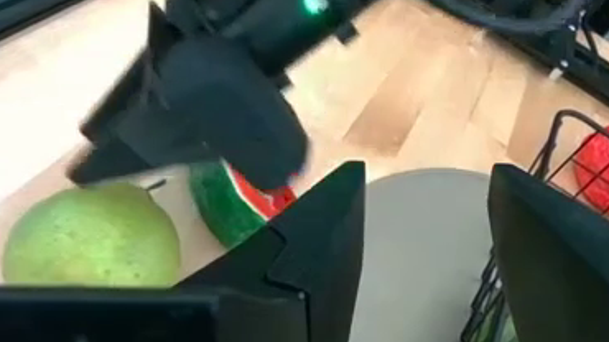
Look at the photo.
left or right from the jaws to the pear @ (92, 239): left
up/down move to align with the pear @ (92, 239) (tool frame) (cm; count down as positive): 9.4
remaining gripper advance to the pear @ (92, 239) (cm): 11.6
